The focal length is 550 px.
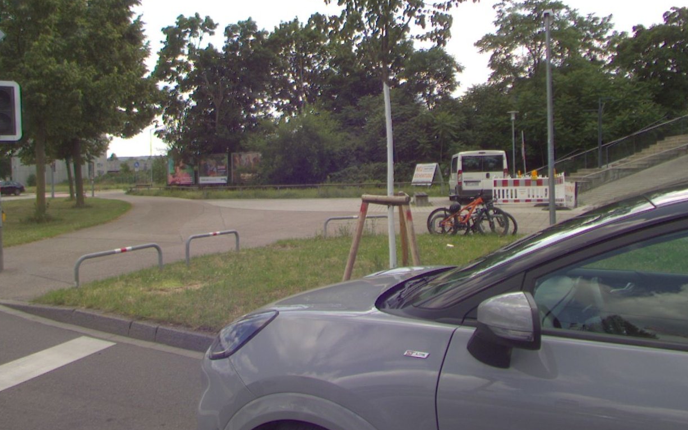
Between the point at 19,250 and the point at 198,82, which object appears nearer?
the point at 19,250

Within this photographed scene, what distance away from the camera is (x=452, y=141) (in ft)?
139

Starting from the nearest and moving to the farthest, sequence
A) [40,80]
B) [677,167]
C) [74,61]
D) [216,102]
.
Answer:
[40,80], [74,61], [677,167], [216,102]

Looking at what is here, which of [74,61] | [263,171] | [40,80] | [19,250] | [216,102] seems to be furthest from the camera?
[216,102]

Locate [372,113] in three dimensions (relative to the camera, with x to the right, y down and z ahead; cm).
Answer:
(250, -890, 4994)

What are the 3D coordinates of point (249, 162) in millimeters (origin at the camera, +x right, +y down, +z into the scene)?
(-8472, -4516, 48767)

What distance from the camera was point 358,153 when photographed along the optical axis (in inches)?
1842

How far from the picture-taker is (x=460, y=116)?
45.8 m

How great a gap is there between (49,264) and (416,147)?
123 ft

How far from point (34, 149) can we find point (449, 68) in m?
36.4

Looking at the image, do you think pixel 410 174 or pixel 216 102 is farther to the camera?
pixel 216 102

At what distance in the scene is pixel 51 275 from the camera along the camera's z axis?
28.9 ft

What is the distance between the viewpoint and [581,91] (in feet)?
138

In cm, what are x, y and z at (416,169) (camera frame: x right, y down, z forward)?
(516, -322, 4002)

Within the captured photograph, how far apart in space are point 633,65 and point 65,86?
38445 mm

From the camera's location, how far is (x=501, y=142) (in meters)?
44.8

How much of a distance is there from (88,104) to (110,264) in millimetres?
9857

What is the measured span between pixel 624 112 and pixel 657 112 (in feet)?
6.25

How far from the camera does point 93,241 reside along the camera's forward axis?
513 inches

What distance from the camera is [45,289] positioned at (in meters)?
7.83

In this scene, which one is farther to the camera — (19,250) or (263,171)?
(263,171)

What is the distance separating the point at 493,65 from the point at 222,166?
26.2 metres

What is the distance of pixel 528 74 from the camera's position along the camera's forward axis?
46460 mm
